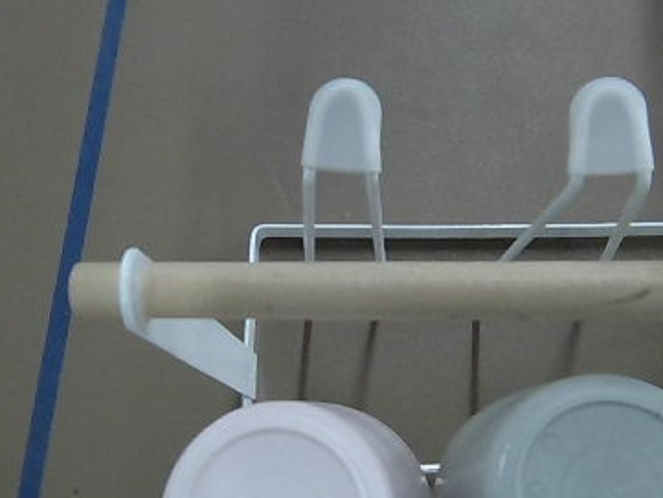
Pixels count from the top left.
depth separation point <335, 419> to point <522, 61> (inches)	7.6
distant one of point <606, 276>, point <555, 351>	point <555, 351>
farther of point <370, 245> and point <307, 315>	point <370, 245>
